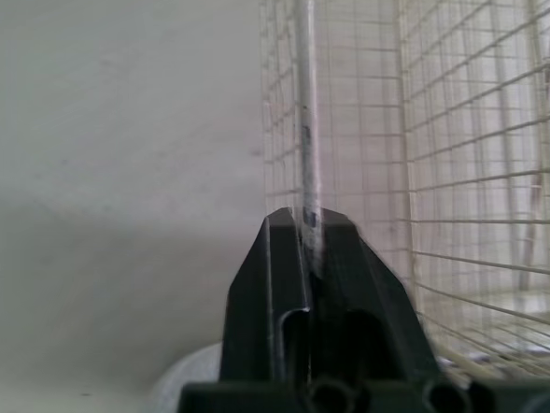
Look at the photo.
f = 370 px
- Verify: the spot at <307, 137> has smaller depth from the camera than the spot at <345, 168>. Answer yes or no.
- Yes
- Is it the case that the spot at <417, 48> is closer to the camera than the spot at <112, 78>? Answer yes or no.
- No
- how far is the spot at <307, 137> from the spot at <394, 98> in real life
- 6 in
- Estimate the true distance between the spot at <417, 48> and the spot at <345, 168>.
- 3 in
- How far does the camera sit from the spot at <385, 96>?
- 8 in
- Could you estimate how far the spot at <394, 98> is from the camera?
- 8 in
